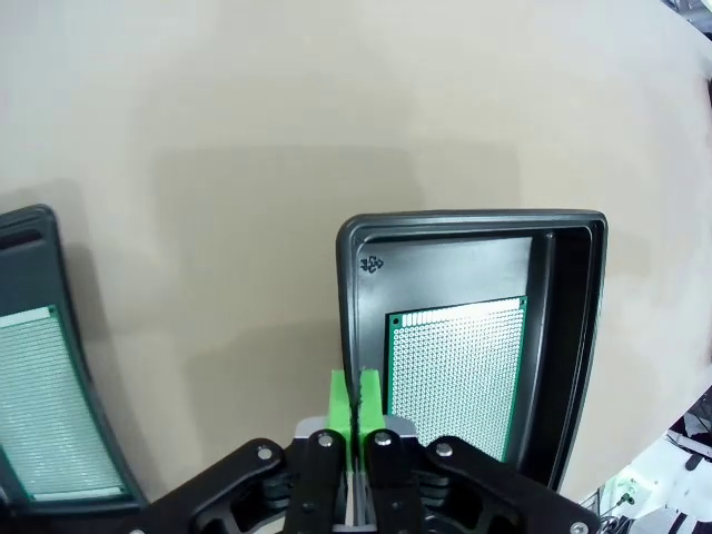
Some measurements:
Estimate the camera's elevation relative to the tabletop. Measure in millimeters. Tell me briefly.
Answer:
It's 209 millimetres up.
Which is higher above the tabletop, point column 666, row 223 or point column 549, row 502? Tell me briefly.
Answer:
It's point column 549, row 502.
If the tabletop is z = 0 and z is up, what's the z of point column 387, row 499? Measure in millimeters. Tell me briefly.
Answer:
It's 141 millimetres up.
